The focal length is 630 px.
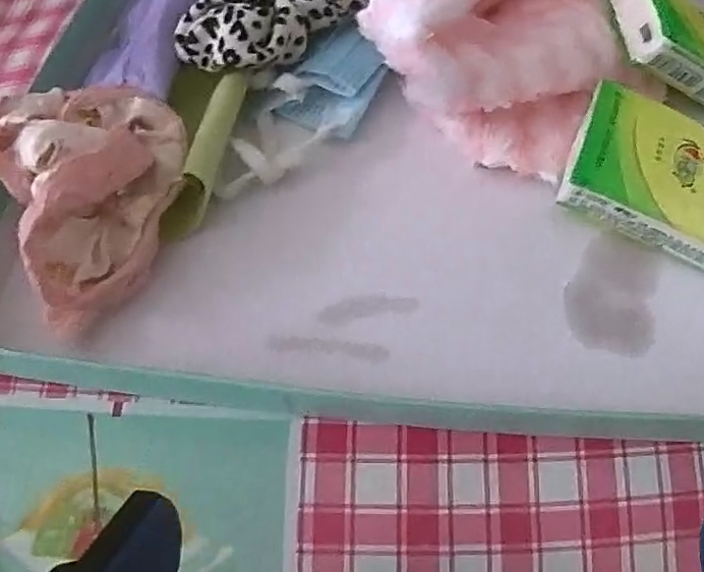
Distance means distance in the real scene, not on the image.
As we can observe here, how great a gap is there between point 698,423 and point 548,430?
0.136 ft

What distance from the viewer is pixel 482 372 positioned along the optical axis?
0.591ft

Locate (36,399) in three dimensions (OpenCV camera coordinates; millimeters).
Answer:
(-109, 37, 193)

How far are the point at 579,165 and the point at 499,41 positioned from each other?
49 mm

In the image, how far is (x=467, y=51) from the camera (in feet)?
0.59

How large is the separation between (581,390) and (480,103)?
9.3 centimetres

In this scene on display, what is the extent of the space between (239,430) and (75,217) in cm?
8.4

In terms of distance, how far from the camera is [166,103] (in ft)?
0.69

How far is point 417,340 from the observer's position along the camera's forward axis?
186 millimetres

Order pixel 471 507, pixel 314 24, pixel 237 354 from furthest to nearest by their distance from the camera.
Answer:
pixel 314 24 > pixel 237 354 > pixel 471 507

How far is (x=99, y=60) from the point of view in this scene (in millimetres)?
244

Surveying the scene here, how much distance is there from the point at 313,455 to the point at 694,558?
0.378 feet

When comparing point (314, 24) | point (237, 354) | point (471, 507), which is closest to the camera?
point (471, 507)

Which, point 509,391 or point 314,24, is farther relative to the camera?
point 314,24

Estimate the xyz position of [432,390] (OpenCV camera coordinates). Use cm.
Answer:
(2.3, 3.0, 17.9)

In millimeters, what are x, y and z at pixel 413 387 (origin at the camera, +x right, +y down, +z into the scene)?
(18, 29, 180)

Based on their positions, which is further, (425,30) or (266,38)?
(266,38)

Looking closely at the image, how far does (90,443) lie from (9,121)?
109mm

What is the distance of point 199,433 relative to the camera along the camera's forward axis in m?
0.18

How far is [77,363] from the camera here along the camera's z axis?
16.6 centimetres

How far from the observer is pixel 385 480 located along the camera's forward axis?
0.555ft

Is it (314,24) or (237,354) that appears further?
(314,24)

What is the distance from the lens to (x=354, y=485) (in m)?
0.17
